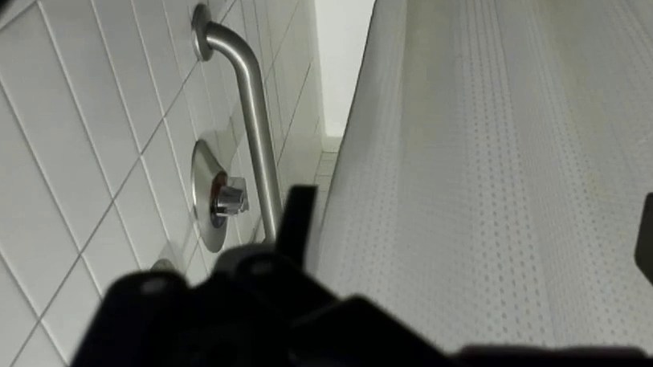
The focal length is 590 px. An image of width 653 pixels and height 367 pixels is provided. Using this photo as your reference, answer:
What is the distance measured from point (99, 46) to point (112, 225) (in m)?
0.189

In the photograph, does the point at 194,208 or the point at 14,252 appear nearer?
the point at 14,252

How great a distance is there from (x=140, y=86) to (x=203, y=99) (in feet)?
0.694

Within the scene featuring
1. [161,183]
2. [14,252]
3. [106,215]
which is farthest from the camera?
[161,183]

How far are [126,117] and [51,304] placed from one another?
212 millimetres

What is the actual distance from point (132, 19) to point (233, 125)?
40.3 centimetres

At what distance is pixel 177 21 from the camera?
0.785m

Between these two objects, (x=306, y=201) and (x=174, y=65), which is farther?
(x=174, y=65)

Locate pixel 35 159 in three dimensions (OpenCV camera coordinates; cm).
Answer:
(-24.6, -2.1, 52.2)

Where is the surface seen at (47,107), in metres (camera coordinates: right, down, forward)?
(-0.241, -0.067, 0.529)

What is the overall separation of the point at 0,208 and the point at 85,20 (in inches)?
7.79

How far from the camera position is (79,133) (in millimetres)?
583

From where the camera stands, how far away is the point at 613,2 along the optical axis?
0.661 metres

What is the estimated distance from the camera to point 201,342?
113mm

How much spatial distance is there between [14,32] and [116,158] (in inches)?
7.81

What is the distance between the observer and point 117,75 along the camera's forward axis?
2.102ft

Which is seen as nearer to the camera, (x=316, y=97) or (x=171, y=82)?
(x=171, y=82)

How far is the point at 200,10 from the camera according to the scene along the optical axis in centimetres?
85.5

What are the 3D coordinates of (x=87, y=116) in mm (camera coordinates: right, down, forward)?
(-232, -66, 592)

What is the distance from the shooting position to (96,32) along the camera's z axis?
0.595 m

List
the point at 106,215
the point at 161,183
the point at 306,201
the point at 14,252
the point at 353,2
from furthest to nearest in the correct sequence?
the point at 353,2, the point at 161,183, the point at 106,215, the point at 14,252, the point at 306,201

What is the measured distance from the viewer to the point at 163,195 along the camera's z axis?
78.1 cm

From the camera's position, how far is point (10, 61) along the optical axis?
47.9 centimetres
